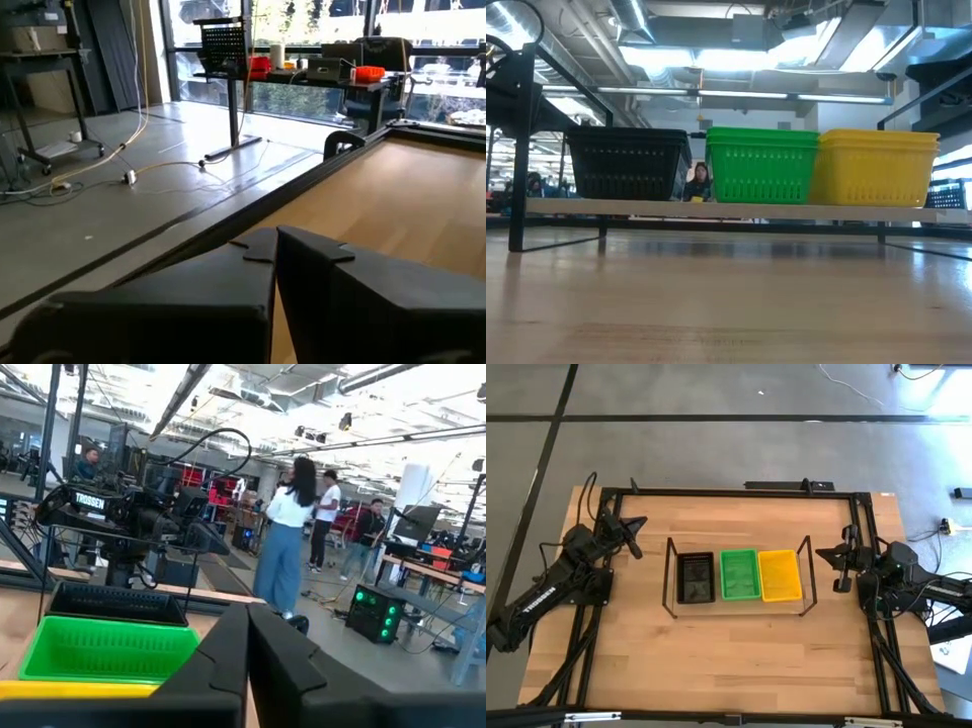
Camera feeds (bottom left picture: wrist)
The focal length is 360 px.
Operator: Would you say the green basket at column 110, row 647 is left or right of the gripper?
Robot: left
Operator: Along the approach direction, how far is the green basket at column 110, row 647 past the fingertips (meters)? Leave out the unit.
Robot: 0.216
